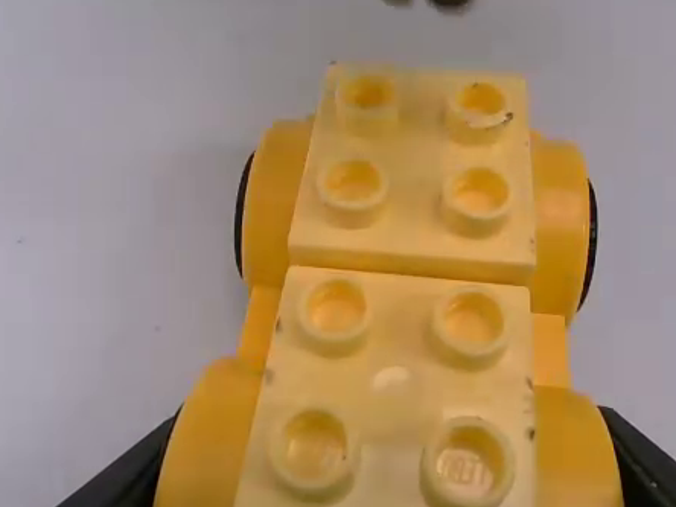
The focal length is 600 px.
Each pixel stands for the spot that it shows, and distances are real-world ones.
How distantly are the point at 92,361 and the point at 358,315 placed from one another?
2.51 inches

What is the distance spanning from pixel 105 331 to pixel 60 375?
1.1 centimetres

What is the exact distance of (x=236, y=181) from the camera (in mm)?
135

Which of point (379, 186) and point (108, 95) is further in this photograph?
point (108, 95)

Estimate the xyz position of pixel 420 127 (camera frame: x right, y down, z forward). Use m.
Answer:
(0.012, -0.018, 0.085)

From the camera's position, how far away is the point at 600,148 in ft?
0.460

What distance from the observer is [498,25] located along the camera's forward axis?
0.163 m

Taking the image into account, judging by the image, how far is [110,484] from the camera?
0.233 feet

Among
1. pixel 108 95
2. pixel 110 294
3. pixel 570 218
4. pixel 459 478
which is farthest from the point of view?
pixel 108 95

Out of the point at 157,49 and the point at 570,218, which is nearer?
the point at 570,218

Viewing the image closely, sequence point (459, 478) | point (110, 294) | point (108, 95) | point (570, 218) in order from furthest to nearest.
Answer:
point (108, 95)
point (110, 294)
point (570, 218)
point (459, 478)

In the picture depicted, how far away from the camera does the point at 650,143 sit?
0.463ft

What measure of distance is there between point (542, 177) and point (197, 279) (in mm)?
70

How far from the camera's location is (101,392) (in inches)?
4.37

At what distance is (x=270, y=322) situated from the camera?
91 mm

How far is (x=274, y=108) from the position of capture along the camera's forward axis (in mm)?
146

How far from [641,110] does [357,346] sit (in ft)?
0.388

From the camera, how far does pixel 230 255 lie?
125 millimetres

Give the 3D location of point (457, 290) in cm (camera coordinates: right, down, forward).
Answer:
(1.5, 0.4, 7.2)

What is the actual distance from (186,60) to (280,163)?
0.248 feet

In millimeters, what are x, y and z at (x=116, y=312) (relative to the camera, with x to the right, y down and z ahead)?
(-43, 11, 119)

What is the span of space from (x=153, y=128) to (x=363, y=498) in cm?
10.8

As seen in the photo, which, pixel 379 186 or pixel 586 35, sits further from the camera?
pixel 586 35
